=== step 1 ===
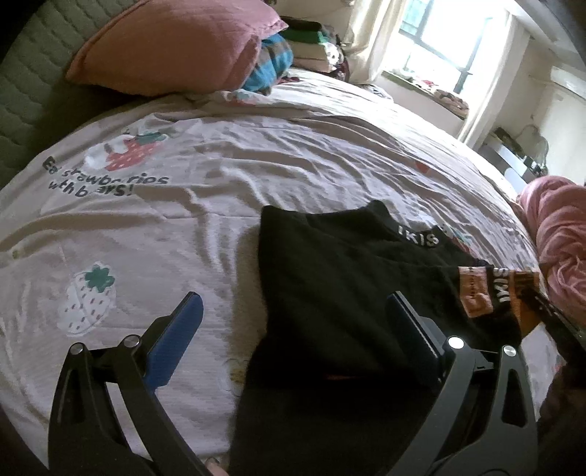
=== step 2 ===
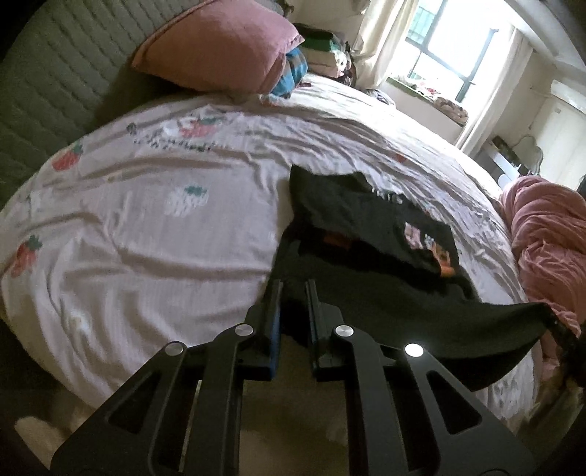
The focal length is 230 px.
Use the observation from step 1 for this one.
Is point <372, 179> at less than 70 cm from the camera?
yes
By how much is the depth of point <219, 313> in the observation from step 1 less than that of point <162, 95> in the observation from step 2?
35.6 cm
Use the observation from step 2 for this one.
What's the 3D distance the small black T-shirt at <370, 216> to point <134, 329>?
38.2 cm
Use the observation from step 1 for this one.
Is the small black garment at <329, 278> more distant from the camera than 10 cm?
yes
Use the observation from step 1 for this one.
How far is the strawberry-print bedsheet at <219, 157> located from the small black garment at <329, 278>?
22.2 cm
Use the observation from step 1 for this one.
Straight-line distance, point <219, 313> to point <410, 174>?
45.4 cm
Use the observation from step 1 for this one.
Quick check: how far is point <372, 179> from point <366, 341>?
29.2 cm
